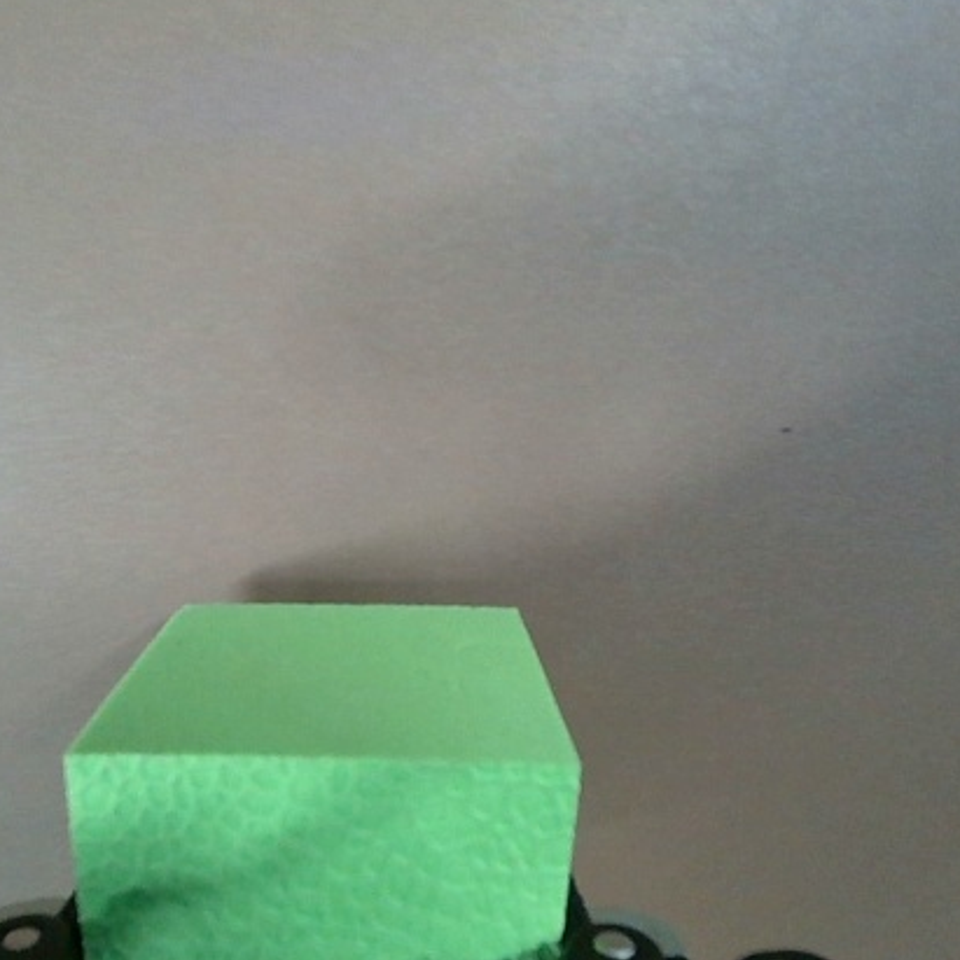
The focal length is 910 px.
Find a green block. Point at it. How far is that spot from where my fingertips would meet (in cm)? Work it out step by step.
Where the fingertips would meet: pixel (340, 882), depth ≈ 16.4 cm
Green block: pixel (325, 792), depth ≈ 10.7 cm
Forward = object depth - fingertip depth = 10.7 - 16.4 = -5.7 cm
Right of the fingertips ≈ 0.2 cm
Down from the fingertips ≈ -3.2 cm
Distance = sqrt(forward^2 + right^2 + down^2) = sqrt((-5.7)^2 + 0.2^2 + (-3.2)^2) = 6.5 cm
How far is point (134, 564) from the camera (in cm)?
17.5
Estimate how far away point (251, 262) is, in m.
0.16
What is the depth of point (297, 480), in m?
0.17
